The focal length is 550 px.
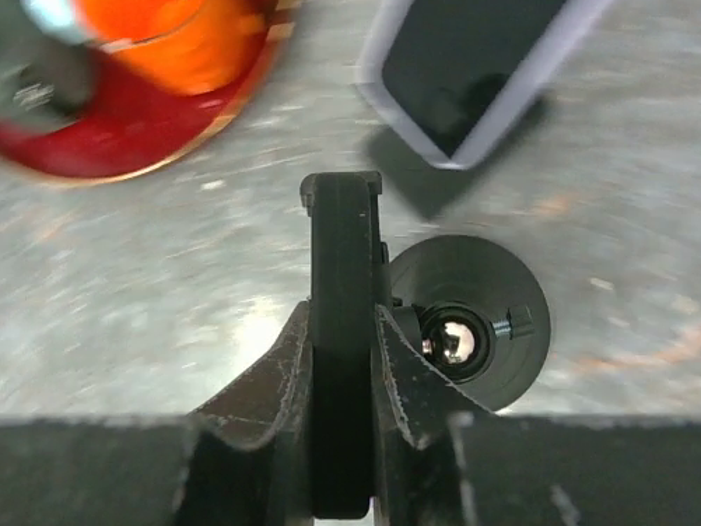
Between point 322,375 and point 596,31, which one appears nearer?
point 322,375

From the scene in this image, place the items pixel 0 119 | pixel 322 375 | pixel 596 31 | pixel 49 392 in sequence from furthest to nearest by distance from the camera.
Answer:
pixel 49 392
pixel 0 119
pixel 596 31
pixel 322 375

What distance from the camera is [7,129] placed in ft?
1.396

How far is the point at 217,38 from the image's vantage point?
341 mm

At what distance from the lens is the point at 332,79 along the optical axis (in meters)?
0.383

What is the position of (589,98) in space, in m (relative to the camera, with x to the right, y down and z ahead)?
(0.155, -0.106, 0.347)

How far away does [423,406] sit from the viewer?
82 millimetres

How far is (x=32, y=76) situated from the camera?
1.104 ft

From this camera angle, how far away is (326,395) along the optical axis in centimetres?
10.8

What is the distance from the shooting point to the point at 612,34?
0.348 meters

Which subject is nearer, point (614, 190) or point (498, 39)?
point (498, 39)

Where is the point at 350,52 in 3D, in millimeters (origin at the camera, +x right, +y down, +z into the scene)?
(0, -150, 382)

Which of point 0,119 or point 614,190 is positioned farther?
point 0,119

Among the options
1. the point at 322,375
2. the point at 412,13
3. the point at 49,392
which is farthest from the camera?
the point at 49,392

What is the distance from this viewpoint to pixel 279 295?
1.224 ft

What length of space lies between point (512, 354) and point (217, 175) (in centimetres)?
23.4

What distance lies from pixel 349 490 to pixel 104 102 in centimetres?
39.6

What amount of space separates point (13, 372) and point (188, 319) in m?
0.145

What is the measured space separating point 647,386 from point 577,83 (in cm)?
19.4

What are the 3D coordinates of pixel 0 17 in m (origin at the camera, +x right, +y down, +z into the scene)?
(-0.247, -0.174, 0.377)

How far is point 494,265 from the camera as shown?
33.3 centimetres

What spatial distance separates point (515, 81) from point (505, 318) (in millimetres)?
149

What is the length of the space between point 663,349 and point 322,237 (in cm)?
29.0
